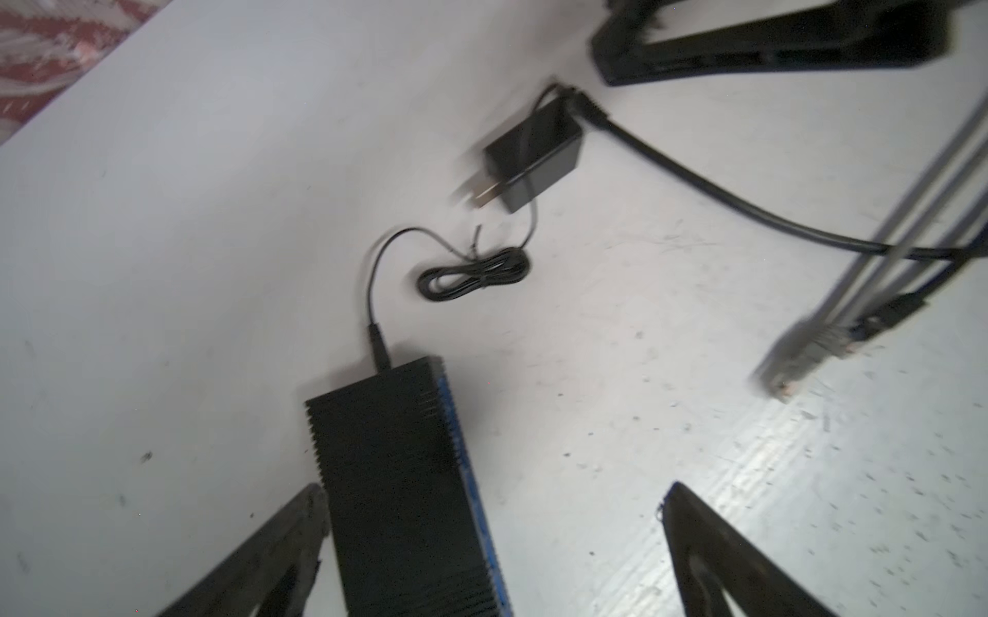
Input: Placing cropped thumbnails of the switch near (x=395, y=481) and the grey plug near (x=791, y=368) side by side in their original left-to-right order, which would be at the left end, the switch near (x=395, y=481) or the grey plug near (x=791, y=368)?
Output: the switch
Input: If a robot told to pick up whichever of the grey plug near (x=791, y=368) or the switch near (x=395, y=481) is on the left grabbed the wrong one, which did it grab?
Output: the grey plug
